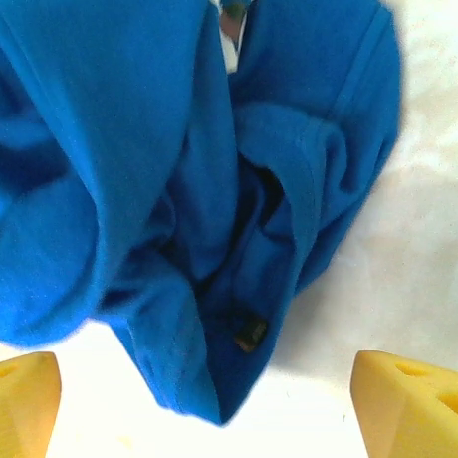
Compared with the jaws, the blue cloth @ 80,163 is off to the left.
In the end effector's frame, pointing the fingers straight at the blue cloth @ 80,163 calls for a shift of 4.1 cm to the left and 3.4 cm up.
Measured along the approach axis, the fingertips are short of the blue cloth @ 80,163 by 5.7 cm.
